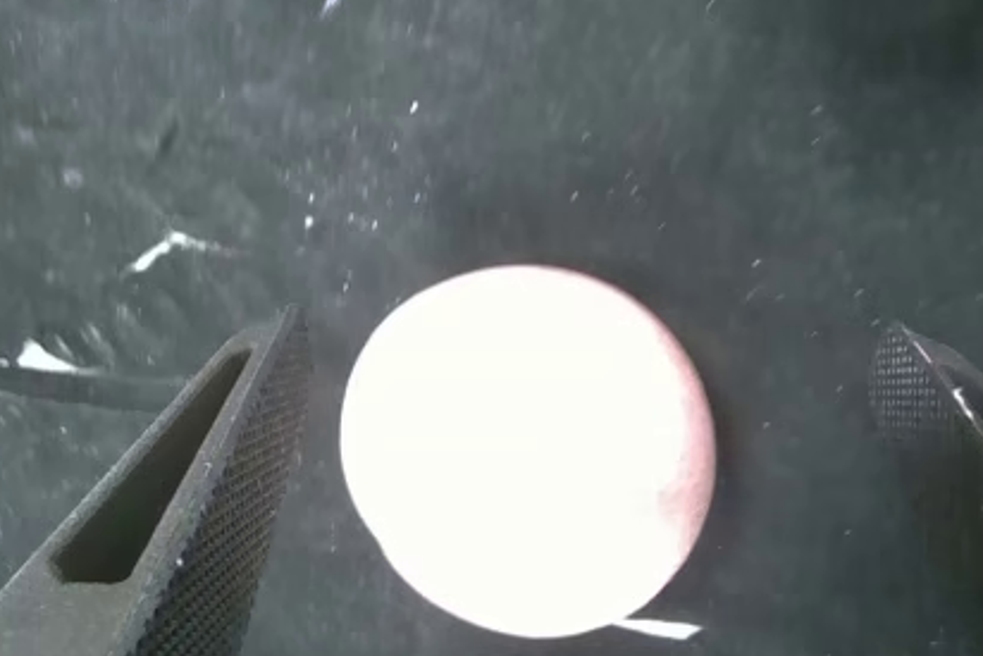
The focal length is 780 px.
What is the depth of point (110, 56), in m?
0.15
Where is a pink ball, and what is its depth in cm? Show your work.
Position in the image: (526, 452)
Edge pixels: (339, 452), (714, 452)
Size in pixels = 714 - 339 = 375 px
True size ≈ 6.3 cm
Distance = focal length * true size / size in pixels = 780 * 6.3 / 375 = 13.1 cm
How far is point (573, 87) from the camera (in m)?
0.15
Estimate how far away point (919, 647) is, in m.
0.17
